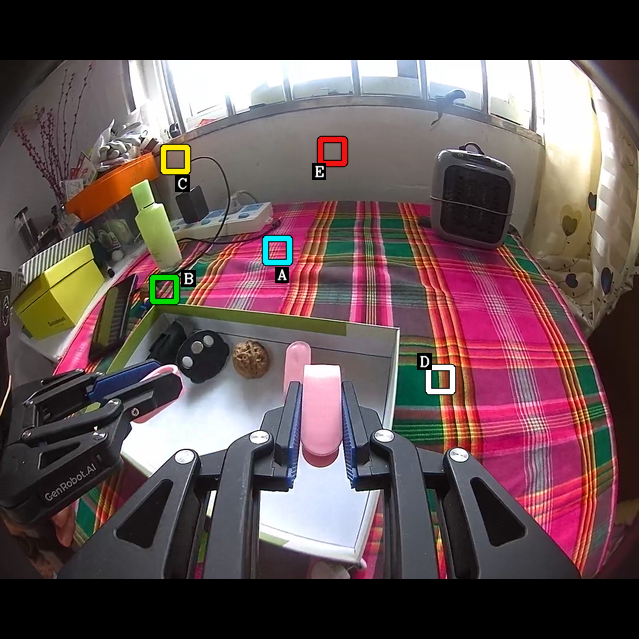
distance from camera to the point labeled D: 169 mm
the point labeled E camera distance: 412 mm
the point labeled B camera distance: 303 mm
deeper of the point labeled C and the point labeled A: the point labeled C
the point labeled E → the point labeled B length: 413 mm
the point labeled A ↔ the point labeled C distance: 461 mm
